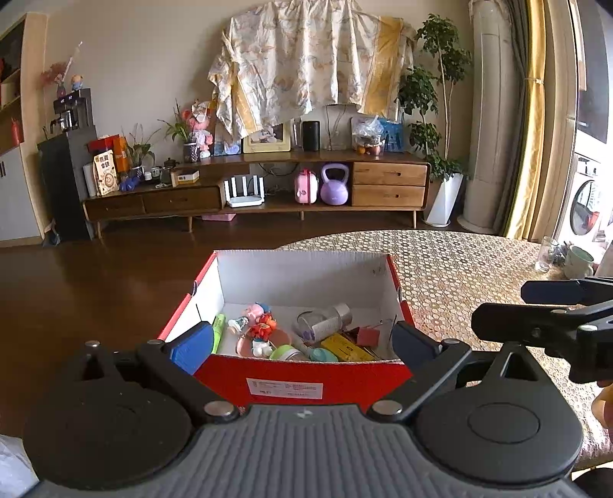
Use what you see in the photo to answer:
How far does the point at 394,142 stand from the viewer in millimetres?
1897

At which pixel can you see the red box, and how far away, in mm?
(302, 377), 267 mm

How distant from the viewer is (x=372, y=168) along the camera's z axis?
1691 millimetres

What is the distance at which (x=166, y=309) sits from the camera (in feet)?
4.12

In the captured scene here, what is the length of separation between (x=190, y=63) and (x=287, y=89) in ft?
2.47

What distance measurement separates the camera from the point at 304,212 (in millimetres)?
2121

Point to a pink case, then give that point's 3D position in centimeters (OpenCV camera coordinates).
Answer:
(305, 186), at (0.8, -42.7, 176.5)

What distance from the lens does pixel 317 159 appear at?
1.71 m

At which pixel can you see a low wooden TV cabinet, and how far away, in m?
[389,184], 1.740 m

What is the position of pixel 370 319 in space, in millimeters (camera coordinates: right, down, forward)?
(109, 106, 455)

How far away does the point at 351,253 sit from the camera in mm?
436

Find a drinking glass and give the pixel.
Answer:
(546,255)

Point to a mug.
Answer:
(579, 260)

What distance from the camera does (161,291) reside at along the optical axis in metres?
1.37

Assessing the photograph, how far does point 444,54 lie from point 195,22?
68.35 inches

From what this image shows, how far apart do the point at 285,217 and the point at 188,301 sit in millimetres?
1756

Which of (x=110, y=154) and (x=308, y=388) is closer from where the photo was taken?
(x=308, y=388)

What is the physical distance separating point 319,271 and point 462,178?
6.003ft

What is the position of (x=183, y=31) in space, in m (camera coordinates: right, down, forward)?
(-0.866, -1.599, 1.455)

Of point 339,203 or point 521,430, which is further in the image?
point 339,203

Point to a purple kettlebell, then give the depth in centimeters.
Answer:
[335,187], 176.5 centimeters

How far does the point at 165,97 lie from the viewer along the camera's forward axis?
5.590 ft
